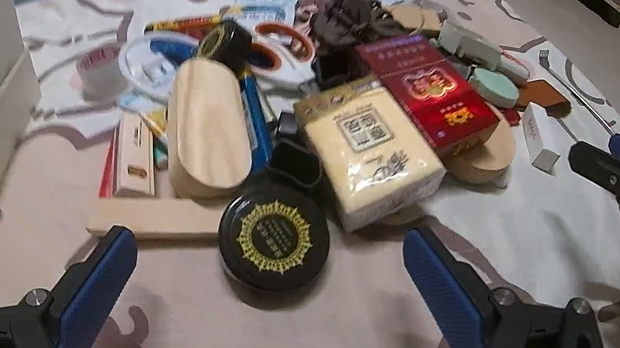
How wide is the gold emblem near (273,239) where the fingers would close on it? 0.03 meters
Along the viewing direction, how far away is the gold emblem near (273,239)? 0.13 meters
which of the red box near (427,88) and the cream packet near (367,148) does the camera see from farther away The red box
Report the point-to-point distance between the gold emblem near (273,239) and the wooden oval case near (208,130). 0.07 meters
